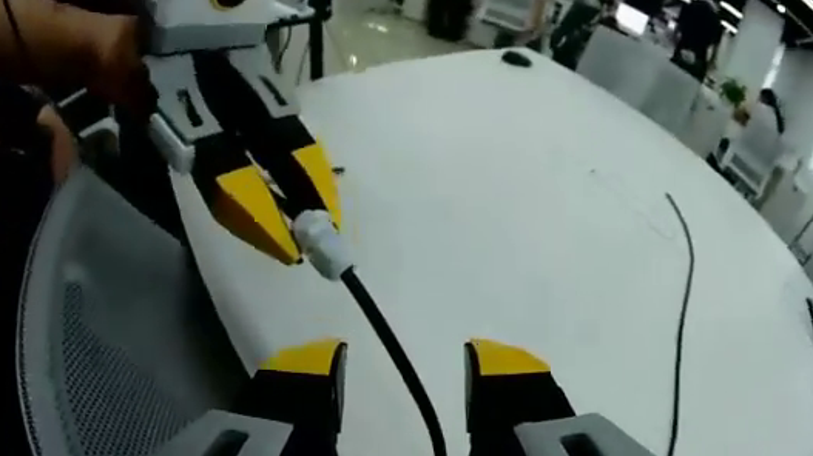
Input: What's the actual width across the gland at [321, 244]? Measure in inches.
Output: I'd put it at 0.7 inches.
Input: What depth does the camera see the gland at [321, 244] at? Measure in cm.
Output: I'd say 13.6 centimetres.
